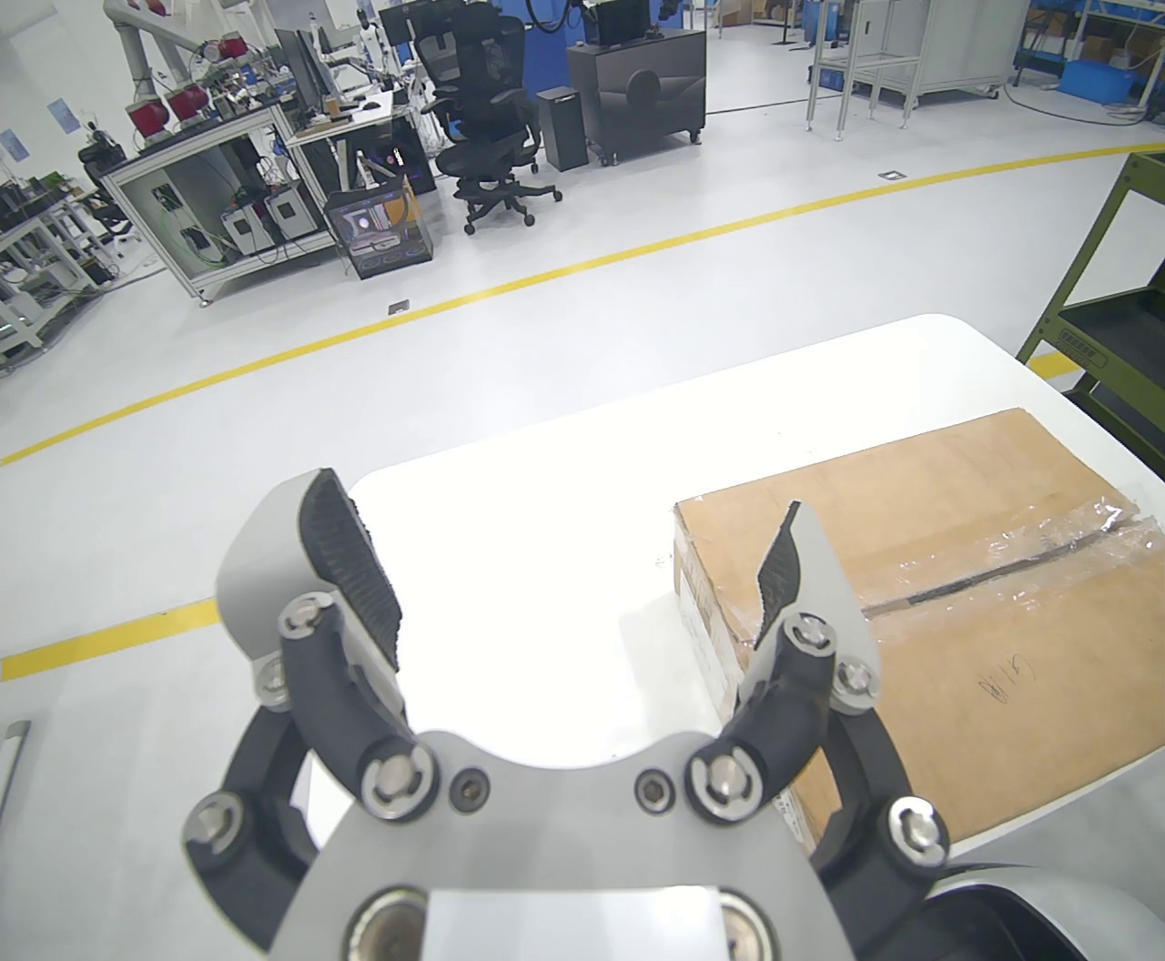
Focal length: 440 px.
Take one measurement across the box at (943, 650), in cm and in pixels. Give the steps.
Real size ≈ 24.8 cm
Opposite edges: (886, 445), (992, 826)
Size in the image = √((992 − 886)² + (826 − 445)²) = 395 px
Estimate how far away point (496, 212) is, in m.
2.87
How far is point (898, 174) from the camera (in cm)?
239.5
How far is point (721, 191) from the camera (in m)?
2.56
